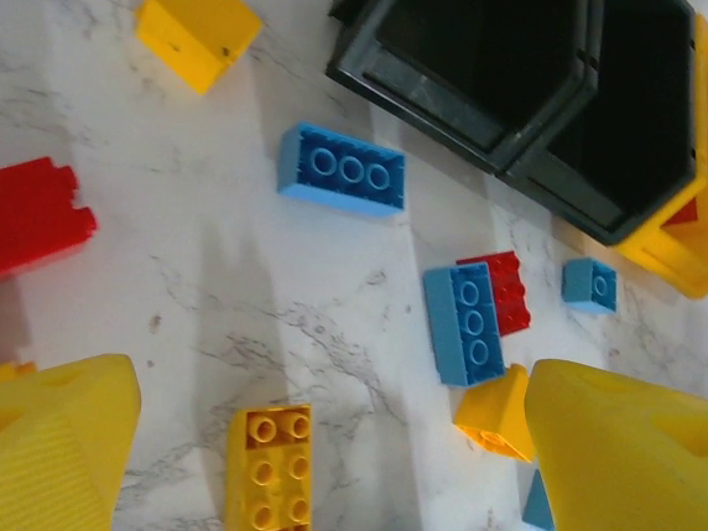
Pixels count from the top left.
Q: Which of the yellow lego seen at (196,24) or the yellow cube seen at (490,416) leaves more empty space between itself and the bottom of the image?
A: the yellow lego
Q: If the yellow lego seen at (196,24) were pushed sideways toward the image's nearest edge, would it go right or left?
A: left
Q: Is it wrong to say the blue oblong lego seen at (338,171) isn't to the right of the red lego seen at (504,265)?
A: no
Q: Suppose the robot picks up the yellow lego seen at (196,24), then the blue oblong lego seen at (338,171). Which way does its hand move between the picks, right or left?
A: right
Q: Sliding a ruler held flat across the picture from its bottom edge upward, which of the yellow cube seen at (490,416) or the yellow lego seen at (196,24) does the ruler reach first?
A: the yellow cube
